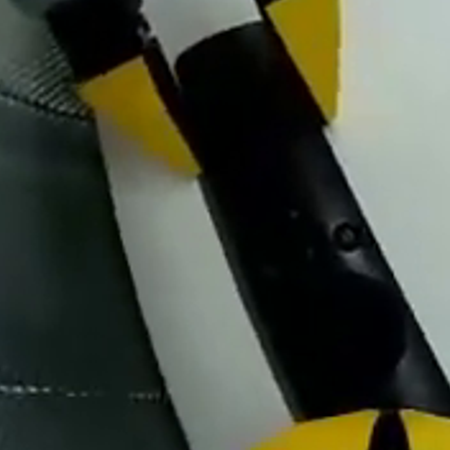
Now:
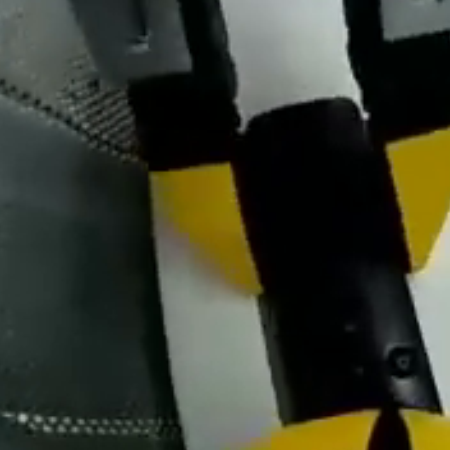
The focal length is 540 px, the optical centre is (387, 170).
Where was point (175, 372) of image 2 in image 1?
[134, 270]
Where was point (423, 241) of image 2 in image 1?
[327, 91]
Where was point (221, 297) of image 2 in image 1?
[166, 190]
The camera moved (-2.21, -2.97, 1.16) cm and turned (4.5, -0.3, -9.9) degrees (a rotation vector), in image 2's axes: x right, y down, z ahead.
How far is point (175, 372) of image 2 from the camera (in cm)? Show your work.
In image 1: (134, 270)
Lens distortion: too large to triangulate
Estimated depth ≈ 14.2 cm
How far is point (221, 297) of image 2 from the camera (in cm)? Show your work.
In image 1: (166, 190)
Lens distortion: too large to triangulate
Estimated depth ≈ 15.4 cm
